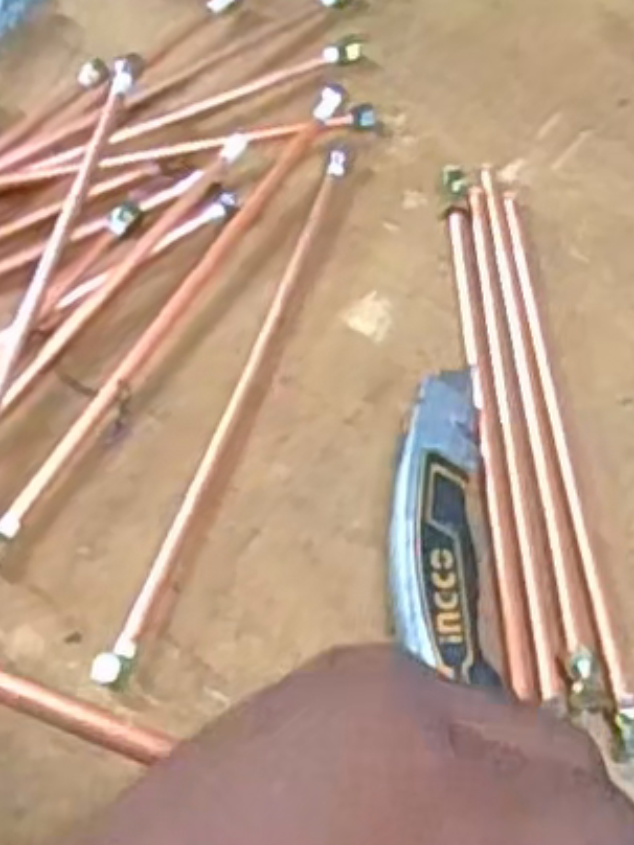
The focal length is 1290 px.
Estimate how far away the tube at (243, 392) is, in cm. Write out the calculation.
Edges: (351, 156), (105, 688)
True size ≈ 28.6 cm
Size in the image = √((351 - 105)² + (688 - 156)²) = 586 px
Distance from the camera = focal length · true size / size in the image = 1290 · 28.6 / 586 = 63.0 cm
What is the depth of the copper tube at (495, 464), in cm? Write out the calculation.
Edges: (458, 166), (529, 699)
True size ≈ 26.1 cm
Size in the image = √((529 - 458)² + (699 - 166)²) = 538 px
Distance from the camera = focal length · true size / size in the image = 1290 · 26.1 / 538 = 62.6 cm
